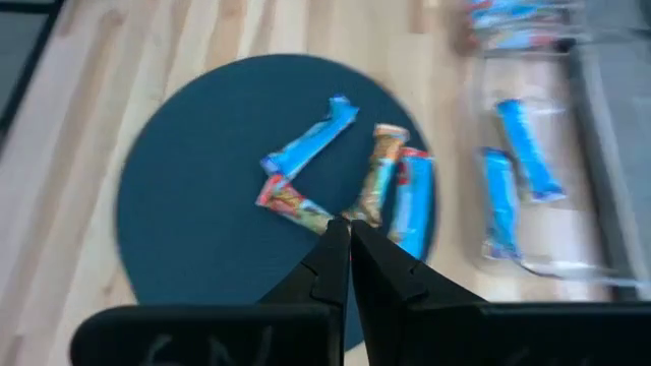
### Tell me by how much the surface at [34, 307] is farther from the camera than the surface at [432, 315]. Measure in mm.
About 298 millimetres further away.

### What is the distance between the camera and the surface at [238, 79]? Measure in mm.
It's roughly 442 millimetres from the lens.

### Depth to the surface at [412, 304], please. Measure in mm.
Roughly 58 millimetres.

### In this photo, does the surface at [598, 111] lie less than 200 millimetres from the point the shot was taken from? Reply YES or NO.
NO.

### Checking: how far is the surface at [412, 304] from the surface at [598, 111]? Measure in mm.
Estimated: 494 millimetres.

### The surface at [174, 15] and the surface at [108, 254]: which of them is farther from the lens?
Probably the surface at [174, 15].

